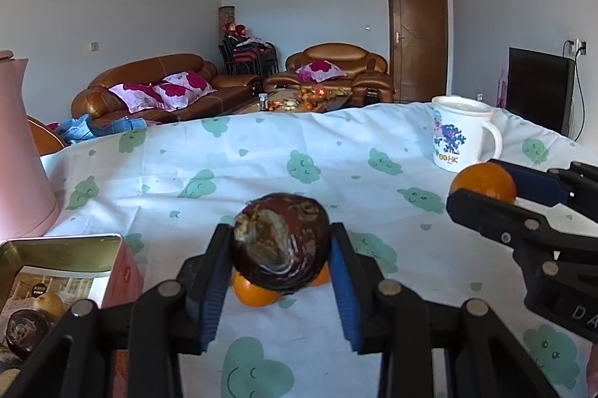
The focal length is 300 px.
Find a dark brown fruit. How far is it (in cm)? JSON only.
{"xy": [281, 245], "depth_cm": 10.1}
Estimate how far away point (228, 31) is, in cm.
406.7
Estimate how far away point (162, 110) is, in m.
2.266
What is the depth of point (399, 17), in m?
3.662
